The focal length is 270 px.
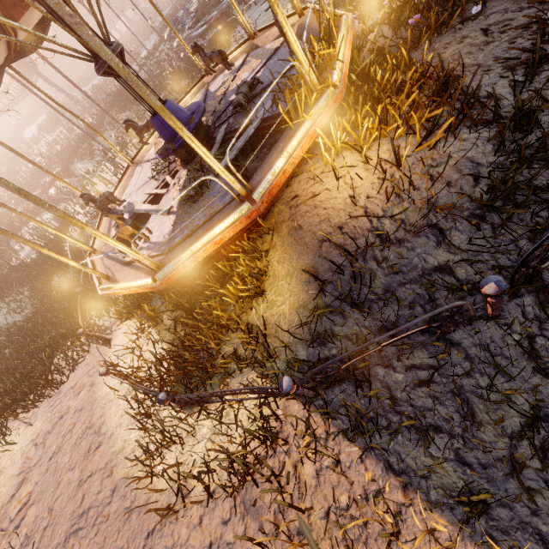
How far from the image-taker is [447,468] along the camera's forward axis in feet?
7.77

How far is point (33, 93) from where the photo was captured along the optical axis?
561 inches

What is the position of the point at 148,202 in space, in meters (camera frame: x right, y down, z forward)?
(-3.15, -1.82, 6.89)

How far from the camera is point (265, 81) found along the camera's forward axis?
19.4ft

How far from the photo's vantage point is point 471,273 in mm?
2719

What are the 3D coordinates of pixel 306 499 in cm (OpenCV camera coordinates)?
(32, 224, 273)

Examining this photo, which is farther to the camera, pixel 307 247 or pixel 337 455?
pixel 307 247

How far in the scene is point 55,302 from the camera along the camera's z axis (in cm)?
1050

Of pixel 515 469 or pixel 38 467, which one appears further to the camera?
pixel 38 467

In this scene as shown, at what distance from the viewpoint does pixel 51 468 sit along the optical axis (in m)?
4.62

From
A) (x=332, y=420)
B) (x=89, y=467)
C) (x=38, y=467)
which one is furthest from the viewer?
(x=38, y=467)

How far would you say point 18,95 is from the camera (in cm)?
3844

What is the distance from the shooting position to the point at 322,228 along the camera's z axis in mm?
3600

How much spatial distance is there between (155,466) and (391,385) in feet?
10.6

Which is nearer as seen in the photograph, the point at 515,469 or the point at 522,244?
the point at 515,469

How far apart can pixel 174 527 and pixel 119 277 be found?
409 centimetres

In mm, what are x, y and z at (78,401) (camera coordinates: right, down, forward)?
(-3908, 2540, 5473)

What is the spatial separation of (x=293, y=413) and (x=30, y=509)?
4690 mm

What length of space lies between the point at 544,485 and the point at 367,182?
126 inches

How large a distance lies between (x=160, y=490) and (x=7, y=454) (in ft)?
15.2

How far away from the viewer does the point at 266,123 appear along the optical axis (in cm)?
503

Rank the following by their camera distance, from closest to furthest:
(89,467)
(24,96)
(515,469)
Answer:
(515,469) < (89,467) < (24,96)

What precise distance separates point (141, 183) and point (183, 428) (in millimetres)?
6750
